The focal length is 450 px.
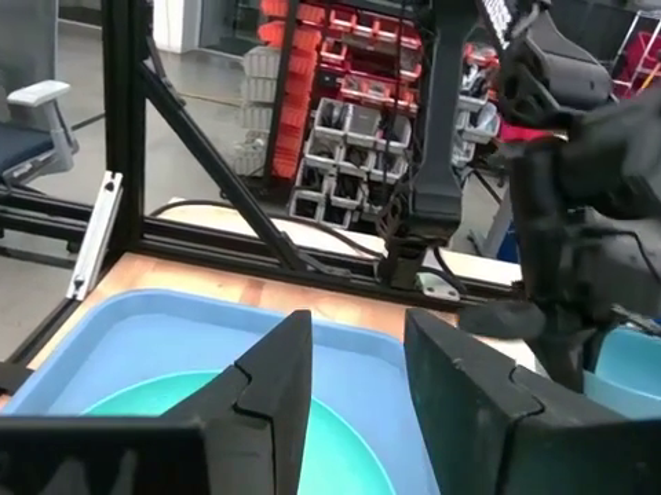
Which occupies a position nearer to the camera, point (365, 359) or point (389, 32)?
point (365, 359)

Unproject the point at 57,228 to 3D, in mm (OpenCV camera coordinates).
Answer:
(-351, -24, 554)

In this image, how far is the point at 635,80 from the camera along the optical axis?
161.02 inches

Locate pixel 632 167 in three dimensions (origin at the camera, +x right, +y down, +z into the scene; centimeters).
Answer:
(17.5, -4.7, 26.4)

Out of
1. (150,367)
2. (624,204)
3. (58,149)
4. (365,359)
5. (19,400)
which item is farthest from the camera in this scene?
(58,149)

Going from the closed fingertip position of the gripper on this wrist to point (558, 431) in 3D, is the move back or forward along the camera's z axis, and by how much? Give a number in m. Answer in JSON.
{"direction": "back", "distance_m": 0.059}

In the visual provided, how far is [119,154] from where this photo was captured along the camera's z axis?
501mm

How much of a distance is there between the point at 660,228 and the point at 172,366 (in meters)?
0.403

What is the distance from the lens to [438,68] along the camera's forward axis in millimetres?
484

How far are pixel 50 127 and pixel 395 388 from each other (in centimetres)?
182.4

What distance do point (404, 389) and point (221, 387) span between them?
419 millimetres

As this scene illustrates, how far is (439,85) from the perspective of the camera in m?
0.490

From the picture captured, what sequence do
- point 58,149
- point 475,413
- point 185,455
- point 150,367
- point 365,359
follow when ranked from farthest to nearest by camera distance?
1. point 58,149
2. point 365,359
3. point 150,367
4. point 475,413
5. point 185,455

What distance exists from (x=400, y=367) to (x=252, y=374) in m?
0.431

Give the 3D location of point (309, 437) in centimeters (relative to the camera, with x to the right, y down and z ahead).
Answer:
(-1.8, 15.8, 36.8)

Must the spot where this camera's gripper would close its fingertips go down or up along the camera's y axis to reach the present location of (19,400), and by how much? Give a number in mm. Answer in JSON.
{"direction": "down", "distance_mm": 97}

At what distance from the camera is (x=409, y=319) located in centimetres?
10.2

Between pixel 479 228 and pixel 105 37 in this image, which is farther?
pixel 479 228

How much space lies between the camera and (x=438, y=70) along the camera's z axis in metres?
0.485

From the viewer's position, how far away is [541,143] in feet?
1.036

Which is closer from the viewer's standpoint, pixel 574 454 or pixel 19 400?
pixel 574 454

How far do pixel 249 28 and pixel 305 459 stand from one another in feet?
18.238

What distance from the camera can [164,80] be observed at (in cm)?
47.3

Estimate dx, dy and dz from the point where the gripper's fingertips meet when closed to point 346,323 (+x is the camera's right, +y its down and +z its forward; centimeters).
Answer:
(1.2, 7.2, 42.5)

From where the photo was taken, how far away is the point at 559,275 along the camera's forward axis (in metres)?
0.322

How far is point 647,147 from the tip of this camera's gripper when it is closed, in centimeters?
24.9

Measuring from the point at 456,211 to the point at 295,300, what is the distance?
8.75 inches
